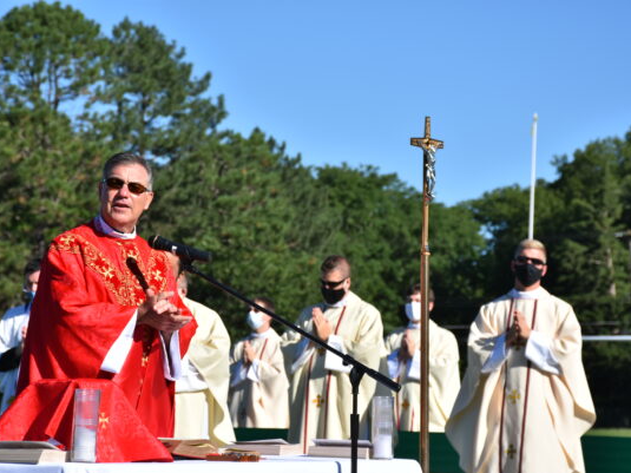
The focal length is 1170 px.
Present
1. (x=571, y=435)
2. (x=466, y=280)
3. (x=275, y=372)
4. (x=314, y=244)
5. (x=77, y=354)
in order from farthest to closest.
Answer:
(x=466, y=280) > (x=314, y=244) > (x=275, y=372) > (x=571, y=435) > (x=77, y=354)

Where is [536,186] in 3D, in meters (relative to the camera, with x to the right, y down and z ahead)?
(11.86, -2.66, 62.74)

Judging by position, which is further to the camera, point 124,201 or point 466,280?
point 466,280

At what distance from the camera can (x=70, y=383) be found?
4595 mm

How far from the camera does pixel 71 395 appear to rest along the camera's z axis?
4.59 meters

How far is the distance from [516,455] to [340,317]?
234cm

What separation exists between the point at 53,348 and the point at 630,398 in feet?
157

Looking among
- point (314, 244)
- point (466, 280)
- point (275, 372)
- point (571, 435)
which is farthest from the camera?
point (466, 280)

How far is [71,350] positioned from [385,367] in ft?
20.8

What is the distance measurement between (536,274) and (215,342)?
9.55ft

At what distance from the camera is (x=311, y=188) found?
172ft

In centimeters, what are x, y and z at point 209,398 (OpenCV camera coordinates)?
(-94, 142, 1027)

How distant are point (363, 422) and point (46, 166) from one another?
21.0 metres

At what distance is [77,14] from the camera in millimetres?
35859

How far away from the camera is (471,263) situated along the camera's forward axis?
2340 inches

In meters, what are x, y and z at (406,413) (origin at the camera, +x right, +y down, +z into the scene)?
(1.09, 2.13, 14.04)

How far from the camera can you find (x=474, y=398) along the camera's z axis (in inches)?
380

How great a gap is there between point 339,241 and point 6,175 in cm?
2391

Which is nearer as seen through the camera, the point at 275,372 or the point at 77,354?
the point at 77,354

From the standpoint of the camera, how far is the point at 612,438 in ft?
34.9

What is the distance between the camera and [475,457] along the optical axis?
31.2 feet

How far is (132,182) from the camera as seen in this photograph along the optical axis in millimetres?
5264

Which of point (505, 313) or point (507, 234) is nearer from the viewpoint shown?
point (505, 313)
